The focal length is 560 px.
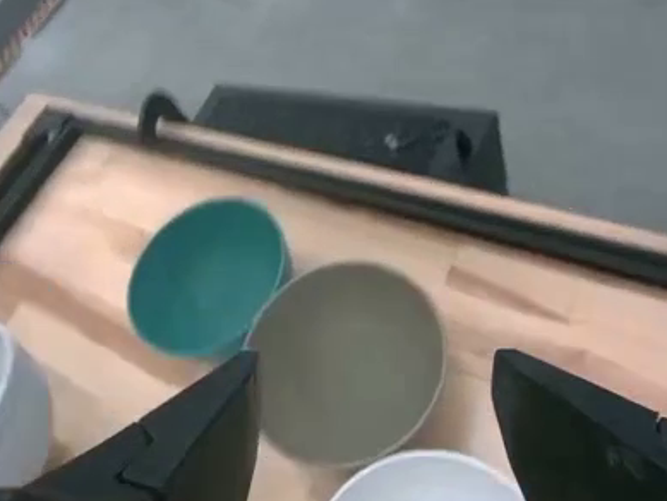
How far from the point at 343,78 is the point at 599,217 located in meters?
0.984

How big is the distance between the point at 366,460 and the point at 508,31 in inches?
69.10

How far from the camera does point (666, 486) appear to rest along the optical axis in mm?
60

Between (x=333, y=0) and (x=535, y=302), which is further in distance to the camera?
(x=333, y=0)

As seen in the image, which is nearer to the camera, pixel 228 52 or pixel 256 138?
pixel 256 138

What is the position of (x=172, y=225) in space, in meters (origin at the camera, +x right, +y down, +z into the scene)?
(-0.148, -0.022, 0.508)

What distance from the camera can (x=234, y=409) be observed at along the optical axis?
8.1cm

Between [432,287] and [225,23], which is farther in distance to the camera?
[225,23]

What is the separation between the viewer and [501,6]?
1.874 metres

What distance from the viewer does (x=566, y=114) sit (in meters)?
1.559

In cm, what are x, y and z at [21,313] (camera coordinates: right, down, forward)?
(-35.4, 7.1, 61.8)

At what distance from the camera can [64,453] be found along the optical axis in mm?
503

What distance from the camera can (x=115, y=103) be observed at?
2.333 meters

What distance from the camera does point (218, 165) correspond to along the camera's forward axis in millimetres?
620

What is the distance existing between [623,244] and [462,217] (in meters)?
0.125

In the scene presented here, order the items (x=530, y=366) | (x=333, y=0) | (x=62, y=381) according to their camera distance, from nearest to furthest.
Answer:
(x=530, y=366), (x=62, y=381), (x=333, y=0)

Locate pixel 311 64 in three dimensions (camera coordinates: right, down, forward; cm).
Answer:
(-8.2, -67.1, 203.6)

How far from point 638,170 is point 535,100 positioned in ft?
1.206

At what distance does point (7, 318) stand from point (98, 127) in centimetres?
26.8

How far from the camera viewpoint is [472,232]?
479 millimetres

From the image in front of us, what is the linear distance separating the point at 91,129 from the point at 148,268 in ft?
1.097

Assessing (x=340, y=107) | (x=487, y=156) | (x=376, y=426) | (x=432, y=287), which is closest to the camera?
(x=376, y=426)

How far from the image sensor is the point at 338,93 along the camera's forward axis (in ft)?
6.259
